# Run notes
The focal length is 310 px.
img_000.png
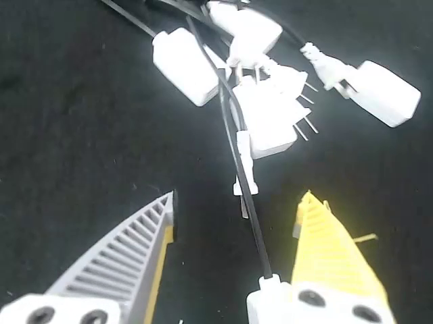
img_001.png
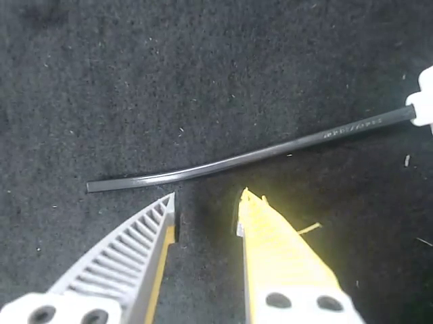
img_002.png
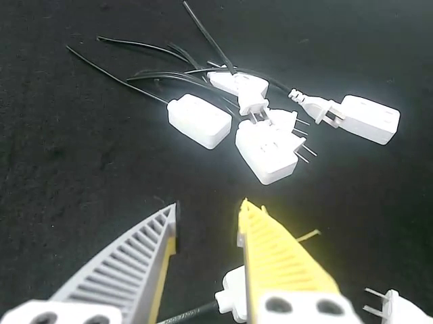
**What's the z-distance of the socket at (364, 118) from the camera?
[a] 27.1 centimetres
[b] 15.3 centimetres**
a

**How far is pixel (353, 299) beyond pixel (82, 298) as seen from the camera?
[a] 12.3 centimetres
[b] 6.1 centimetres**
a

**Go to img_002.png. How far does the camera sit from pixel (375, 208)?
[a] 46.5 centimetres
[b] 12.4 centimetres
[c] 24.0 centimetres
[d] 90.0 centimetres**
c

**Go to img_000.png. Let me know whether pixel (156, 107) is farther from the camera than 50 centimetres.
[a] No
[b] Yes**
a

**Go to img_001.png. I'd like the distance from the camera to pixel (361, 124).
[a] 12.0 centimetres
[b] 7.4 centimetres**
a

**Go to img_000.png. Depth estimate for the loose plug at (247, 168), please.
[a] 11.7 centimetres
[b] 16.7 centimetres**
b

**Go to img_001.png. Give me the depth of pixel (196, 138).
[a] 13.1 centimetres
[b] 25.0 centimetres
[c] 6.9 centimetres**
a

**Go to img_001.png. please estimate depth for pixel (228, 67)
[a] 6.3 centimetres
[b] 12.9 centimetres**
b

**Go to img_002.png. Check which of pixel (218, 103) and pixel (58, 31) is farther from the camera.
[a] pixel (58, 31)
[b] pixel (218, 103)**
a

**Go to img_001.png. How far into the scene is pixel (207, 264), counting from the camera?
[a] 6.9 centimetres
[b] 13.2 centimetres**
b

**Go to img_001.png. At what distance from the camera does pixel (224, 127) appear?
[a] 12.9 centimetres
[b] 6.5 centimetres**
a

